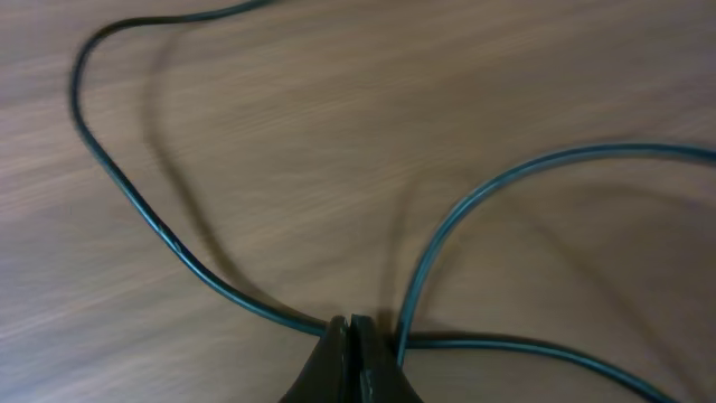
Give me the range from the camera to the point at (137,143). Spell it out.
One hundred forty-one millimetres.
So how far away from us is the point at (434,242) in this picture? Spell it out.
One hundred twenty-one millimetres.
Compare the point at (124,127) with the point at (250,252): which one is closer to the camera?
The point at (250,252).
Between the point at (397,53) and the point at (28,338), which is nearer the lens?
The point at (28,338).
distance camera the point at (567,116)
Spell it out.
One hundred fifty-four millimetres.
